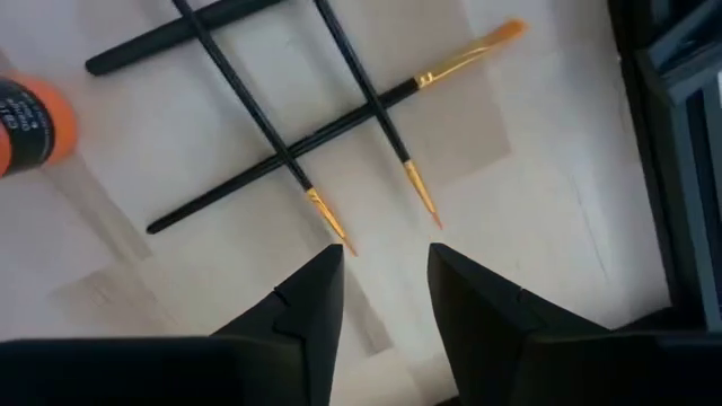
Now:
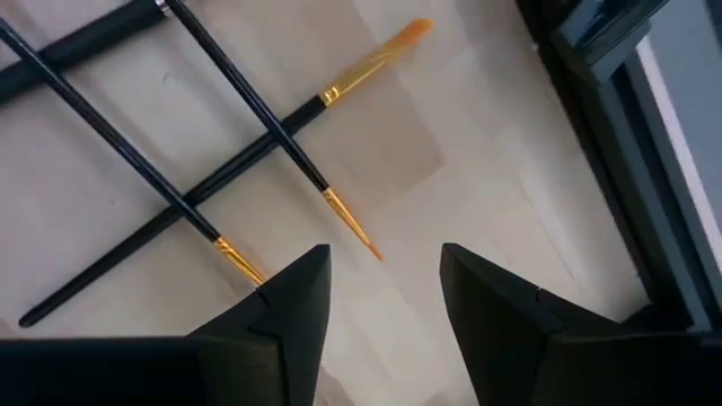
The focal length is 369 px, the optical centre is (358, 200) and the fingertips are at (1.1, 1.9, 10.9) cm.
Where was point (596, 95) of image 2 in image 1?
[667, 113]
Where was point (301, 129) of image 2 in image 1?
[394, 105]
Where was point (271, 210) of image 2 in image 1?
[356, 171]
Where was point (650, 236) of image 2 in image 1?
[685, 245]
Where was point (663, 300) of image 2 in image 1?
[683, 303]
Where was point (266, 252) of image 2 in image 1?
[347, 207]
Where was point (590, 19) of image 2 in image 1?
[680, 43]
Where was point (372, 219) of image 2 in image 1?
[439, 193]
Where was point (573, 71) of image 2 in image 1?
[650, 89]
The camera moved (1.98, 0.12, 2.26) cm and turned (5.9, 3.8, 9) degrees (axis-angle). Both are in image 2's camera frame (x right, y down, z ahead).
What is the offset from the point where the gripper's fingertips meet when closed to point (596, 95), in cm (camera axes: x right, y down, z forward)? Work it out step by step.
Same point in image 1: (667, 113)
Lens distortion: small
Without the rotation = (667, 113) rotated by (-5.9, -3.8, -9) degrees = (608, 114)
Parallax in y = 114 - 95 = 19 px
Pixels from centre = 114 - 200 = -86 px
Depth = (focal length · move down - pixels from centre · move ahead) / parallax = (369 · 0.12 - (-86) · 2.26) / 19 = (44.28 - (-194.36)) / 19 = 238.64 / 19 = 12.6 cm
Right of the camera = (x - centre x) · depth / focal length = (596 - 358) · 12.6 / 369 = 8.1 cm
Down from the camera = (y - centre y) · depth / focal length = (95 - 200) · 12.6 / 369 = -3.6 cm
Offset = (right, down, depth) - fingertips = (8.1, -3.6, 12.6) - (1.1, 1.9, 10.9) = (7.0, -5.5, 1.7) cm
Is that point where the fingertips would close? no
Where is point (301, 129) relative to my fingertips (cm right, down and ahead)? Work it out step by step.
Same point in image 1: (394, 105)
Lens distortion: small
Without the rotation = (394, 105) rotated by (-5.9, -3.8, -9) degrees = (357, 142)
Parallax in x = 357 - 301 = 56 px
Pixels from centre = 357 - 358 = -1 px
Depth = (focal length · move right - pixels from centre · move ahead) / parallax = (369 · 1.98 - (-1) · 2.26) / 56 = (730.62 - (-2.26)) / 56 = 732.88 / 56 = 13.1 cm
Right of the camera = (x - centre x) · depth / focal length = (301 - 358) · 13.1 / 369 = -2.0 cm
Down from the camera = (y - centre y) · depth / focal length = (129 - 200) · 13.1 / 369 = -2.5 cm
Offset = (right, down, depth) - fingertips = (-2.0, -2.5, 13.1) - (1.1, 1.9, 10.9) = (-3.1, -4.4, 2.2) cm
Is that point where the fingertips would close? no
